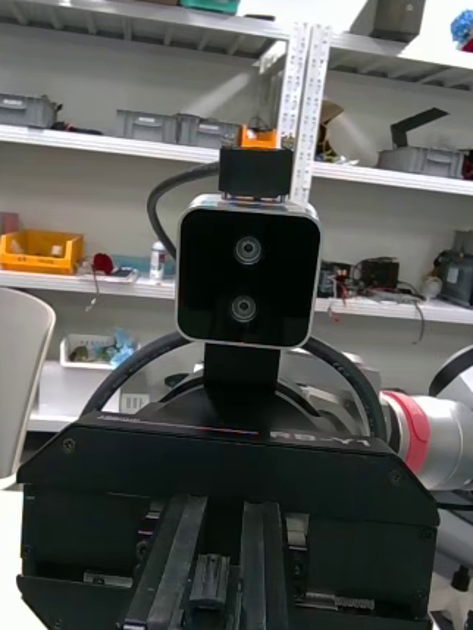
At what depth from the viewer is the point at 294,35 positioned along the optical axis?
2421mm

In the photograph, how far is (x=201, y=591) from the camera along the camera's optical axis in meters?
0.10

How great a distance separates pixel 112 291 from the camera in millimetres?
2521

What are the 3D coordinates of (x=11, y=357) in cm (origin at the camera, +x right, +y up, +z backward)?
(-46.8, -8.9, -117.8)

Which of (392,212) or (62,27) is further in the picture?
(392,212)

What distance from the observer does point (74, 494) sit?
15.6 cm

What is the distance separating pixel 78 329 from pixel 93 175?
28.60 inches

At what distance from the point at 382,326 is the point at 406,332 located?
13.5cm

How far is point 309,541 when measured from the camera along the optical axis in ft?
0.50

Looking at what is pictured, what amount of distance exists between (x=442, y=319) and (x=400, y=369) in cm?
42.8

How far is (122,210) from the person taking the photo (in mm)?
2797

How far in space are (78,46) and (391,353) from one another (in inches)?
82.98

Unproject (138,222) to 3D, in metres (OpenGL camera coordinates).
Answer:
(-0.470, 0.439, -2.813)

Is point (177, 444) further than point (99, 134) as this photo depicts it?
No

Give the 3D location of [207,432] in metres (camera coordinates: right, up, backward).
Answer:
(-0.008, -0.033, -0.161)

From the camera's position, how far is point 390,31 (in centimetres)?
236.5

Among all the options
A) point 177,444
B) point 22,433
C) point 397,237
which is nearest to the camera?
point 177,444

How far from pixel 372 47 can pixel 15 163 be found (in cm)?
162.6

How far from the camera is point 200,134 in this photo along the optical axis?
249.6 cm

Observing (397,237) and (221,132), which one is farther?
(397,237)

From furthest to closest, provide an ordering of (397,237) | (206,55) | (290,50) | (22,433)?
1. (397,237)
2. (206,55)
3. (290,50)
4. (22,433)

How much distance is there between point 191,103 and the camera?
2.79 m
